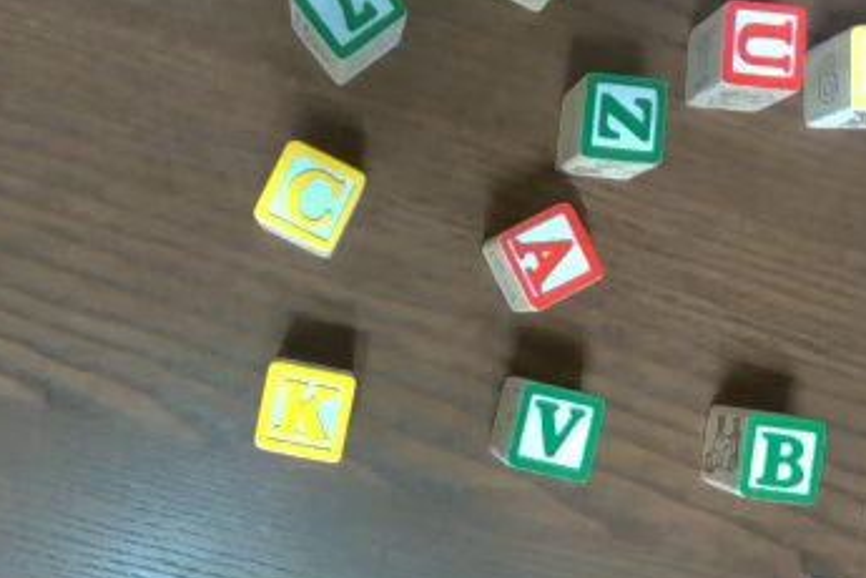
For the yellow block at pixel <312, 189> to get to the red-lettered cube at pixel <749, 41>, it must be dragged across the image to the right.
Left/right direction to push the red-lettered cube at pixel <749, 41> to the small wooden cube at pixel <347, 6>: left.
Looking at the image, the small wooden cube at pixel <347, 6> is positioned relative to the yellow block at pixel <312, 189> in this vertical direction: up.
